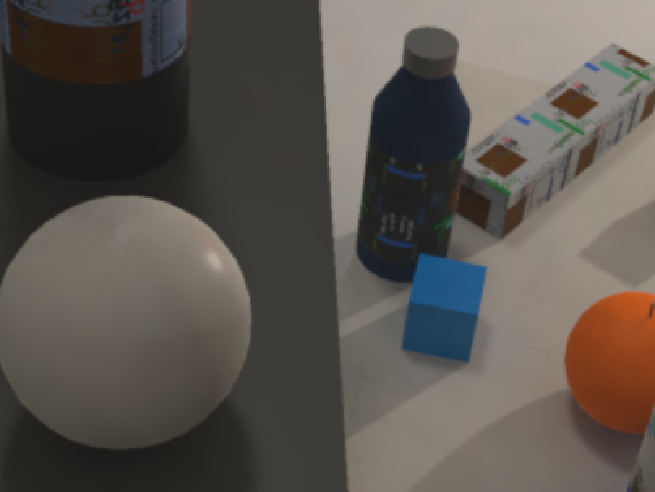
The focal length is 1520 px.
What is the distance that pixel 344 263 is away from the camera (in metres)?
0.911

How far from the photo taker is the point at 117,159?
0.494 m

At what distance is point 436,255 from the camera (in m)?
0.896

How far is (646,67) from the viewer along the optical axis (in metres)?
1.014

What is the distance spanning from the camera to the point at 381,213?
871mm

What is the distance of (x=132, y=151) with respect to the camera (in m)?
0.494

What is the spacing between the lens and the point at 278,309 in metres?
0.464
